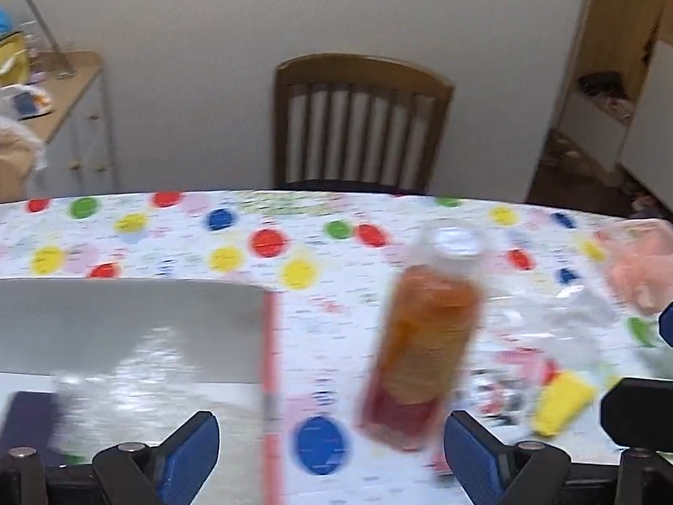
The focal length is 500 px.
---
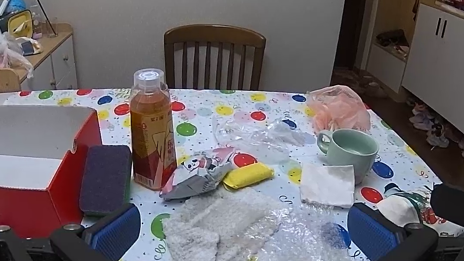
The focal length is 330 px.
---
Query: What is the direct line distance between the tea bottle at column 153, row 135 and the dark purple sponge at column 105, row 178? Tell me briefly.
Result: Close to 9.4 cm.
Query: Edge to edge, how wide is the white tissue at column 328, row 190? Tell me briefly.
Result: That'd be about 8.8 cm.
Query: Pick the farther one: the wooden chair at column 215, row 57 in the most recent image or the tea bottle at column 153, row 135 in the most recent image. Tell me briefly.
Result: Probably the wooden chair.
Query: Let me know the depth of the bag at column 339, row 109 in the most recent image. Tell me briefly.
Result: Around 64.1 cm.
